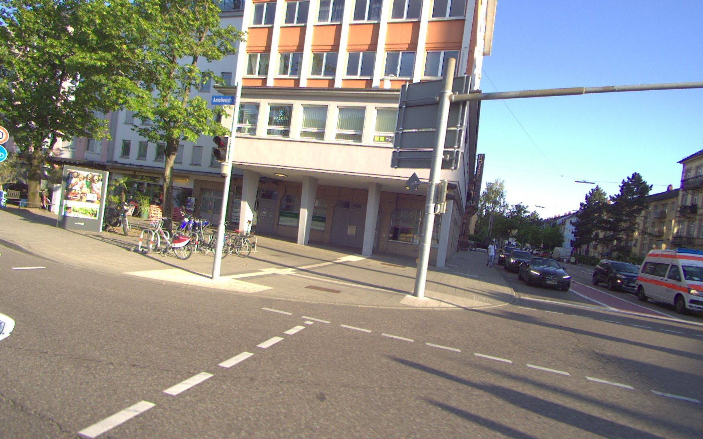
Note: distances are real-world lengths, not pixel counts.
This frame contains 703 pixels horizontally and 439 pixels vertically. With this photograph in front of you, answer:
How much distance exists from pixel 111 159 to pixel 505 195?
65.0m

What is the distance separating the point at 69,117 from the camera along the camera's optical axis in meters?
22.7

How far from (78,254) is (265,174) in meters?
15.2

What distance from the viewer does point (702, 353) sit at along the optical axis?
7.32 metres

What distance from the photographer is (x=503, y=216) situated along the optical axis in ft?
233

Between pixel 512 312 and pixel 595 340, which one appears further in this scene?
pixel 512 312

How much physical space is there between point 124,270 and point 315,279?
4.81 meters

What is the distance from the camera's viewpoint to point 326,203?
26.8m

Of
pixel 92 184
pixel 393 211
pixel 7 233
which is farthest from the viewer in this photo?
pixel 393 211

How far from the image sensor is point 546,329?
25.9 feet

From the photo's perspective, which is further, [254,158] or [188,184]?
[188,184]

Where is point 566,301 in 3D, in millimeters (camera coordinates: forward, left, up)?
(13651, -8072, -2619)

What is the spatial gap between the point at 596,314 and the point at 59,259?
47.6ft

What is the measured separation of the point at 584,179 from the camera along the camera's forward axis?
110 ft

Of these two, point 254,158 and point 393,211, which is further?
point 393,211

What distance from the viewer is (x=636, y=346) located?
723cm

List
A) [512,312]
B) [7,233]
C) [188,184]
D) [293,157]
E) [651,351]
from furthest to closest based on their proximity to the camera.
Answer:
[188,184]
[293,157]
[7,233]
[512,312]
[651,351]

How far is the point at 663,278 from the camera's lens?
15233 mm

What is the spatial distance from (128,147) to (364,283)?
107ft

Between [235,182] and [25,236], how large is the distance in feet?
60.4

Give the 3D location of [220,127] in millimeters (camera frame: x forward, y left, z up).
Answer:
(16669, 6110, 4522)

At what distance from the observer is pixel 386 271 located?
1489cm

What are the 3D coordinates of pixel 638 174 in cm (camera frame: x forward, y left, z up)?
(5816, -4586, 853)
